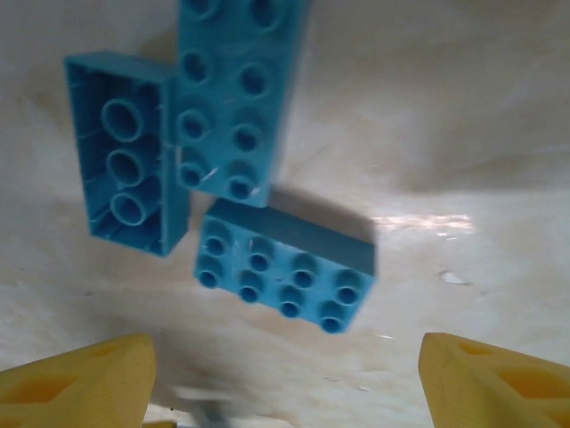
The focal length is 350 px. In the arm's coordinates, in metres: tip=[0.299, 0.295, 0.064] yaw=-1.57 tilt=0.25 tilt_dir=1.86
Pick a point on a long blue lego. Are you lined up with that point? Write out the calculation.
Long blue lego: pixel (291, 265)
Where the gripper would land: (308, 276)
Offset right in the image ~ -0.006 m
Offset up in the image ~ 0.002 m
Image right, in the arm's axes = (cos(yaw), sin(yaw)) = (cos(-1.57), sin(-1.57)) = (0.001, -1.000)
Image up, in the arm's axes = (-sin(yaw), cos(yaw)) = (1.000, 0.001)
Move = offset right * image right + offset up * image up = -0.006 * (0.001, -1.000) + 0.002 * (1.000, 0.001) = (0.002, 0.006) m
Target = tip + move = (0.299, 0.295) + (0.002, 0.006) = (0.301, 0.301) m
Distance to move = sqrt(0.002**2 + 0.006**2) = 0.006 m
Lined up (within 0.02 m)? 0.006 < 0.02, so yes
